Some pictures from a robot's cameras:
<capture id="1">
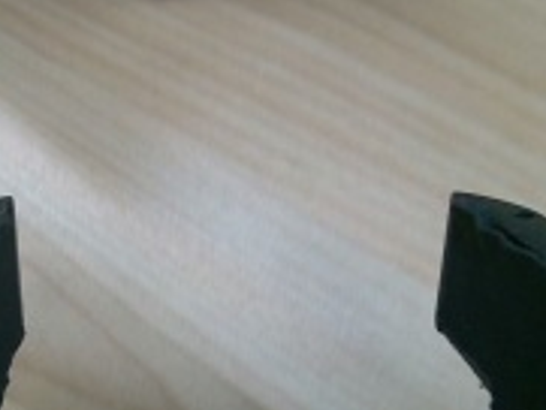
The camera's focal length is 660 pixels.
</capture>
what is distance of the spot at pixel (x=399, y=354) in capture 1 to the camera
around 15.0 centimetres
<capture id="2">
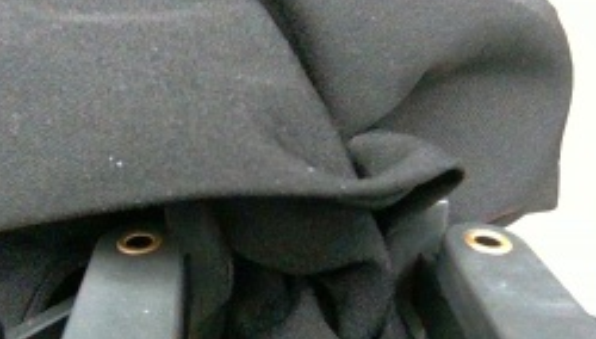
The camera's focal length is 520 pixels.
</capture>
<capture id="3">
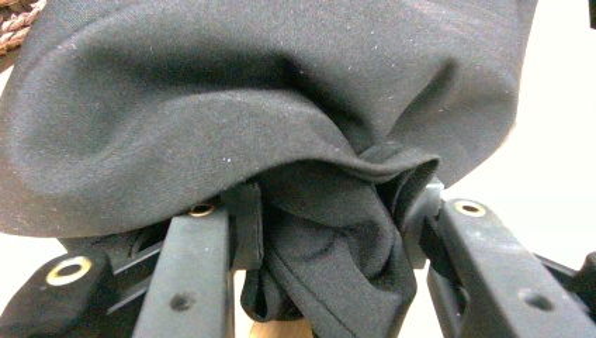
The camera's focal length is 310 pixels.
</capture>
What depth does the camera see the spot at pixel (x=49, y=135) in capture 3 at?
around 7.5 centimetres
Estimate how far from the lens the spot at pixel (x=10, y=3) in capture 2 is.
around 8.0 centimetres
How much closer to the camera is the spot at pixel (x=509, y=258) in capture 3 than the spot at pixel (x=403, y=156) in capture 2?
3.1 centimetres
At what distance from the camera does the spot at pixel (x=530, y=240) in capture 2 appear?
around 27.1 centimetres
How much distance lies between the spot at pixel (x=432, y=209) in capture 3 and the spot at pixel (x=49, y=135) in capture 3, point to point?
around 9.9 centimetres
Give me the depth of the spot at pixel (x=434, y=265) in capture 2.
around 8.7 centimetres
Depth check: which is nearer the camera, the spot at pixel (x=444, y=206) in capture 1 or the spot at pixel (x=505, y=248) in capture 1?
the spot at pixel (x=505, y=248) in capture 1
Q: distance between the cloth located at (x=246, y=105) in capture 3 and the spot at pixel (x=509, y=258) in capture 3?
around 6.5 centimetres
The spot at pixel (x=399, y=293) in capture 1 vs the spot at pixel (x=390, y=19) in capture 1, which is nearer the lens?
the spot at pixel (x=399, y=293) in capture 1
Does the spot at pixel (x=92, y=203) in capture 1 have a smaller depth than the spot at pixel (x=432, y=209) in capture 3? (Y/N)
N
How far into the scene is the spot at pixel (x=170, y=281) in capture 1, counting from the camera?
around 14.2 centimetres
